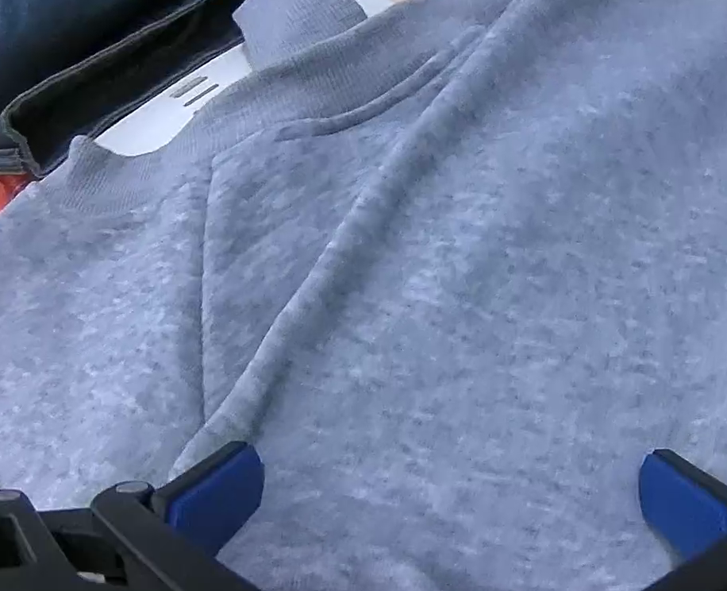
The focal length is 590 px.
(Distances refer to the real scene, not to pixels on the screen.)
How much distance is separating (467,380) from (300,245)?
0.063m

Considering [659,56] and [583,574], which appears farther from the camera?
[659,56]

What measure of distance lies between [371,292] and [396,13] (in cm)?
12.2

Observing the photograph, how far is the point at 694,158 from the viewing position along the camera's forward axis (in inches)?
7.27

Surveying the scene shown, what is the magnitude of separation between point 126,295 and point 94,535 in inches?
4.58

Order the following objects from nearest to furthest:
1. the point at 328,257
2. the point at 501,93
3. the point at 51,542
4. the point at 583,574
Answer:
the point at 51,542
the point at 583,574
the point at 328,257
the point at 501,93

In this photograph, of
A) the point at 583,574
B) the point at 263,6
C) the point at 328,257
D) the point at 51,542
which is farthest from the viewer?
the point at 263,6

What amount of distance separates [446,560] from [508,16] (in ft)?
0.632

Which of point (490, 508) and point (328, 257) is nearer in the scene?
point (490, 508)

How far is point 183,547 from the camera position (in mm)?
77

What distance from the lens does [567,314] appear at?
0.159m

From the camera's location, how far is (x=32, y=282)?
209 millimetres

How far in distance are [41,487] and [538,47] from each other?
23.0 centimetres

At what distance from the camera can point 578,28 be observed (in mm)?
213

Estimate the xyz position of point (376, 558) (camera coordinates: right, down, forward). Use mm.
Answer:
(2, 62, 132)

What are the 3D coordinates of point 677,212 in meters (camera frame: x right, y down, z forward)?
(0.101, -0.028, 0.173)

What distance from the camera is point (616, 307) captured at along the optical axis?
0.159 meters

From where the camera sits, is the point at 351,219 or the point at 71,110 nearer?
the point at 351,219

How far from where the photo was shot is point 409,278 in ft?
0.548

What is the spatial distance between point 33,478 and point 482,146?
7.10 inches

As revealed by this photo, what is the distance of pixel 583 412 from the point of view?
0.474 feet

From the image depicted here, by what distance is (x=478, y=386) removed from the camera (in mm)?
152

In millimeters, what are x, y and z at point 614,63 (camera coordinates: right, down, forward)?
(93, -90, 201)
